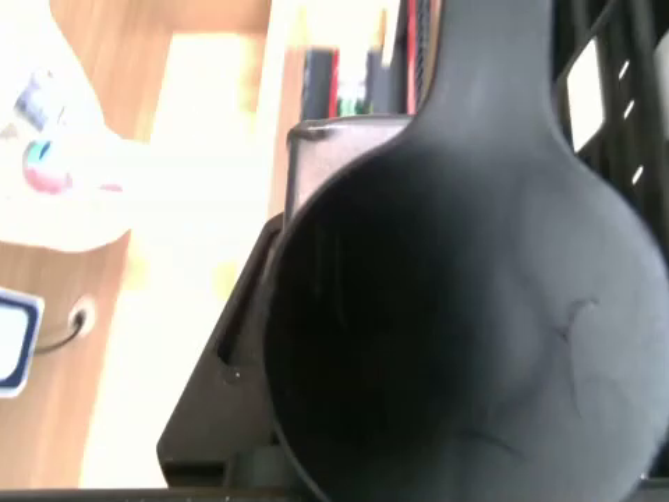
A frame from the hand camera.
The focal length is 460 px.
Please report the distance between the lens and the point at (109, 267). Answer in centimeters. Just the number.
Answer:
62.2
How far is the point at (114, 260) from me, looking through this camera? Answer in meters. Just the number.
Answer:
0.625
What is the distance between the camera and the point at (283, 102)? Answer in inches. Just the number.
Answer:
21.6
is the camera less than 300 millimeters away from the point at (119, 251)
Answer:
Nope.
